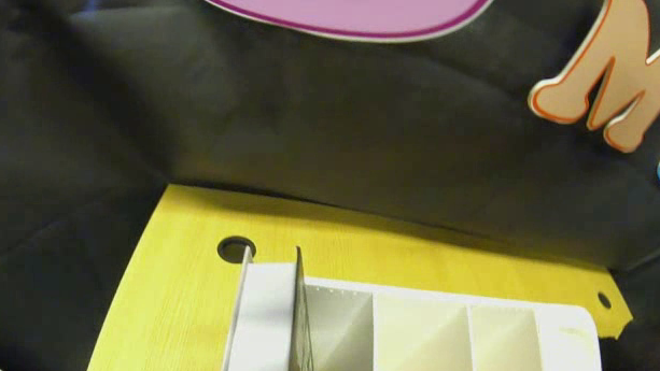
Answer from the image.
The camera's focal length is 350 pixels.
distance camera the spot at [367, 222]
(Unit: cm) Just the number.
56.6

Where along the depth axis is the spot at [327, 245], counting from the camera? (Unit: cm) Just the number.
50.5

Find the real distance, not the image one, between the spot at [116, 171] and the spot at [5, 248]. (Unit: cm) Just the number.
20.4

Work out how far the spot at [300, 155] is from the camera's viewpoint. (Unit: cm) Just the number.
42.9

How far back from the lens is the spot at [26, 114]? (Unit: cm) Just the number.
27.7

From the spot at [327, 245], how far is the spot at [300, 155]? (Unit: cm) Just the number.
16.6

is the camera less than 20cm away from the spot at [200, 284]
Return a boolean.
false

Is the spot at [5, 248] more distant from the camera than 56cm? Return a boolean.
false

